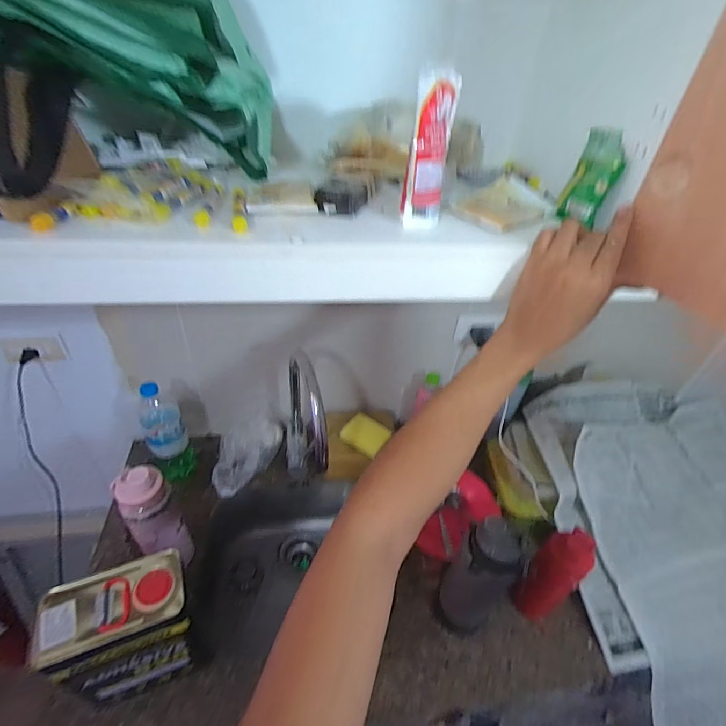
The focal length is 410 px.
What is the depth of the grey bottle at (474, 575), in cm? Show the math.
Opposite edges: (510, 525), (447, 628)
Actual span: about 19.4 cm
Span in the image = sqrt((510 - 447)^2 + (628 - 525)^2) = 121 px
Depth = focal length * actual span / span in the image = 410 * 19.4 / 121 = 65.7 cm
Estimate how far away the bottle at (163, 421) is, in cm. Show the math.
Opposite edges: (148, 382), (172, 458)
Actual span: about 16.4 cm
Span in the image = sqrt((172 - 148)^2 + (458 - 382)^2) = 80 px
Depth = focal length * actual span / span in the image = 410 * 16.4 / 80 = 84.0 cm
